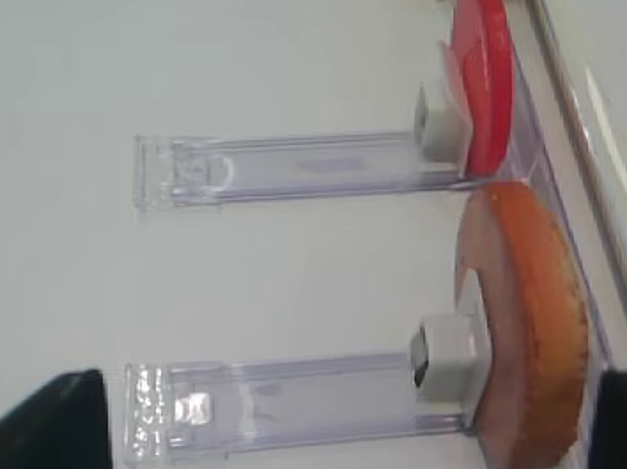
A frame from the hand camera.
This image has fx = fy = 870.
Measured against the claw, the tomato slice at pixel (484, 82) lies right.
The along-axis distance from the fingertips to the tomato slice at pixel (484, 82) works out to 237 millimeters.
